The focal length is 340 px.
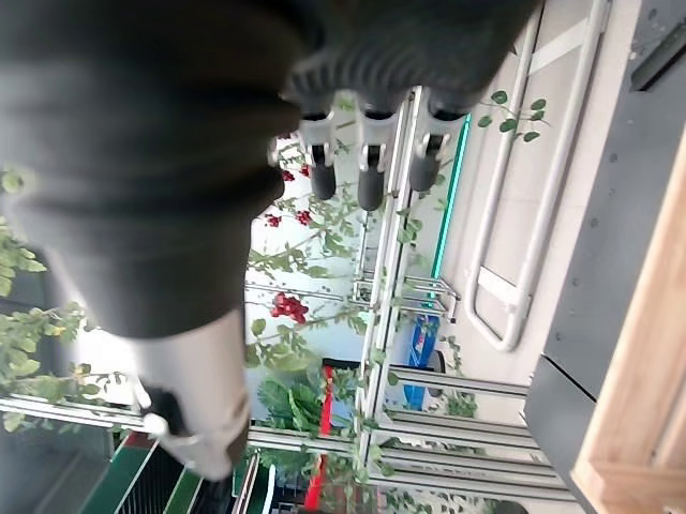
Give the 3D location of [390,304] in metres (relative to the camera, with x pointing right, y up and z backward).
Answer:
(0.137, -0.068, -0.725)

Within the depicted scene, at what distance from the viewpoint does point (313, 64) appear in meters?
0.072

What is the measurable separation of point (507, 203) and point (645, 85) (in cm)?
117.5

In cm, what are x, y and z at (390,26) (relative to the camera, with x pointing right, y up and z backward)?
(1.2, 4.8, -6.6)

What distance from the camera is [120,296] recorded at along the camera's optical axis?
60 millimetres

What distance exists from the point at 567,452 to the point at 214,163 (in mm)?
622

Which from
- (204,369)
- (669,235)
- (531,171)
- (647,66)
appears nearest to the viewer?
(204,369)

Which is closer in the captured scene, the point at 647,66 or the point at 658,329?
the point at 658,329

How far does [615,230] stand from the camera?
444mm

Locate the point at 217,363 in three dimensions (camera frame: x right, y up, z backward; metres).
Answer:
(-0.025, -0.020, -0.075)

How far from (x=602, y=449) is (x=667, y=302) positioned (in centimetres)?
13.1

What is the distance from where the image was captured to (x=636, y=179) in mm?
417

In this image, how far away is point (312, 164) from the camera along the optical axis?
0.171m

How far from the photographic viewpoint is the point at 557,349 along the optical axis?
1.732ft

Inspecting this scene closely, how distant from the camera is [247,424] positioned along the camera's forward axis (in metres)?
0.094

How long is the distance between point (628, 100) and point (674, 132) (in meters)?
0.101

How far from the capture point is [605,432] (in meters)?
0.280

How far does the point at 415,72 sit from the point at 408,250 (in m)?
0.604

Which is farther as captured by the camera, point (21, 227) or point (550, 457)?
point (550, 457)

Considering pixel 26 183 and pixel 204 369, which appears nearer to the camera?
pixel 26 183

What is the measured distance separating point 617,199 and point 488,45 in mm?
510

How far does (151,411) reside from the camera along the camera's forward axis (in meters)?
0.077

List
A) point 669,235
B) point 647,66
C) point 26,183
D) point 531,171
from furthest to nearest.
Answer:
point 531,171 → point 647,66 → point 669,235 → point 26,183
